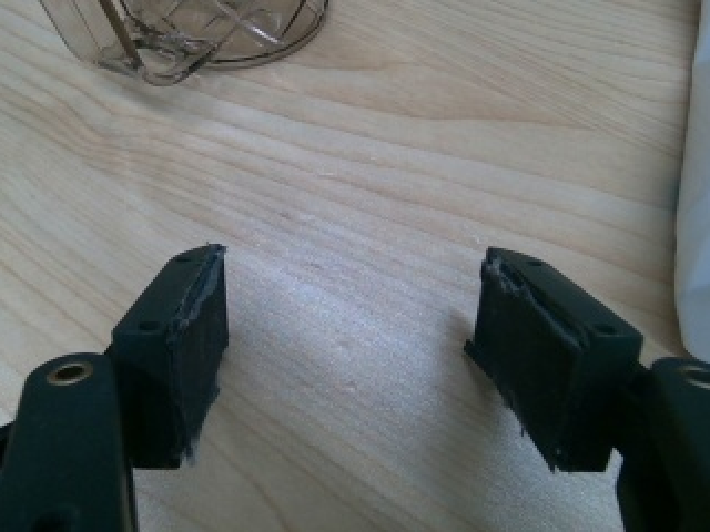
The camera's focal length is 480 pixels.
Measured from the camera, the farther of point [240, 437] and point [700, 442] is point [240, 437].
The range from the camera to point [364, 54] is 6.1 in.
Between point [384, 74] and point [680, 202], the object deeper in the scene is point [384, 74].
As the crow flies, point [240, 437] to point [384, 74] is 4.5 in.
